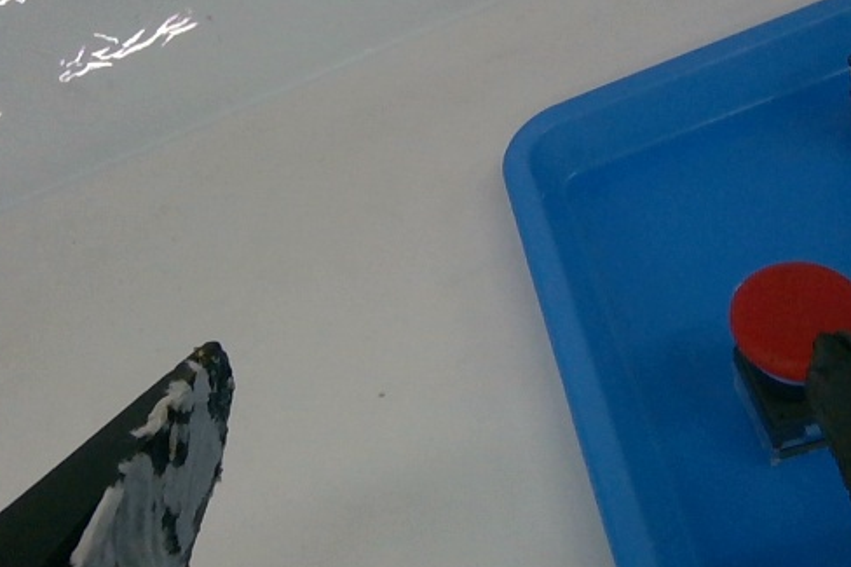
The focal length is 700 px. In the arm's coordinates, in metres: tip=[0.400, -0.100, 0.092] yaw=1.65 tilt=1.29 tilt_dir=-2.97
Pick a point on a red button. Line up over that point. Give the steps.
Red button: pixel (803, 321)
Going straight down, the gripper lands: below the picture
Gap right in the picture: about 0.056 m
Gap up in the picture: about 0.056 m
Picture right, in the arm's axes = (cos(yaw), sin(yaw)) = (cos(1.65), sin(1.65)) = (-0.079, 0.997)
Picture up, in the arm's axes = (-sin(yaw), cos(yaw)) = (-0.997, -0.079)
Move = gap right * picture right + gap up * picture up = 0.056 * (-0.079, 0.997) + 0.056 * (-0.997, -0.079) = (-0.060, 0.051) m
Goal = tip + move = (0.400, -0.100) + (-0.060, 0.051) = (0.340, -0.049) m
Distance to move = sqrt((-0.060)^2 + 0.051^2) = 0.079 m
Already lined up (within 0.02 m)? 0.079 >= 0.02, so no
